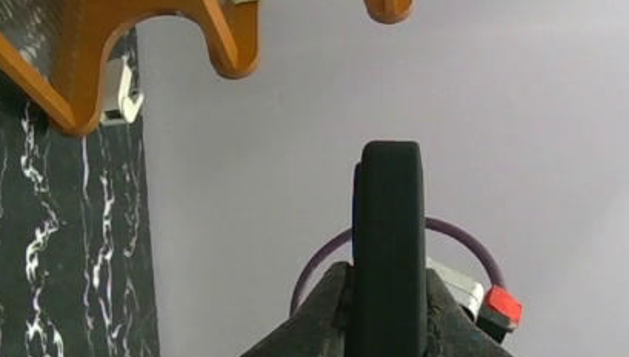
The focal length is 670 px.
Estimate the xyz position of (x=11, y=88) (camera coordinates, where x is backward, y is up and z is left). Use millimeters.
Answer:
(-529, 67, 224)

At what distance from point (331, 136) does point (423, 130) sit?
0.359 feet

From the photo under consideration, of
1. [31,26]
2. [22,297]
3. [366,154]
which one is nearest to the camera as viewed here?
[366,154]

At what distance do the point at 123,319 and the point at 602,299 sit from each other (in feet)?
1.711

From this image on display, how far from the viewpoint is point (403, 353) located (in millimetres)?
98

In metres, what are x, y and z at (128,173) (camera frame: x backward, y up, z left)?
(-0.731, 0.005, 0.194)

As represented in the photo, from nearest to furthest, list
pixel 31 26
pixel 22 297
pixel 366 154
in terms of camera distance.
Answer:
pixel 366 154, pixel 22 297, pixel 31 26

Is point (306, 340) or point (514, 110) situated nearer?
point (306, 340)

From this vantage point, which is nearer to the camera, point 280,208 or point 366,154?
point 366,154

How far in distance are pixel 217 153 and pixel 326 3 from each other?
8.69 inches

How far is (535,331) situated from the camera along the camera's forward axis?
0.741 meters

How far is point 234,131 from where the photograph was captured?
81.2 cm

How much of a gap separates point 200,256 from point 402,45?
34.5 centimetres

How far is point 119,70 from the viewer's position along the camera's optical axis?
2.253ft

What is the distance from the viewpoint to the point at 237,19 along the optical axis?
579 mm

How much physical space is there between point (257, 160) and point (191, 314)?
19.7cm

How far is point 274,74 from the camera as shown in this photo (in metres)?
0.810

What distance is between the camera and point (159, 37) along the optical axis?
2.729ft

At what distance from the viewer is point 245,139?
80.9 cm

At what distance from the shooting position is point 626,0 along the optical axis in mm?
751

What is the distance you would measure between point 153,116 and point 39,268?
1.017ft

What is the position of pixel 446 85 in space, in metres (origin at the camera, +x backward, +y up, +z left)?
(-0.779, 0.110, -0.157)
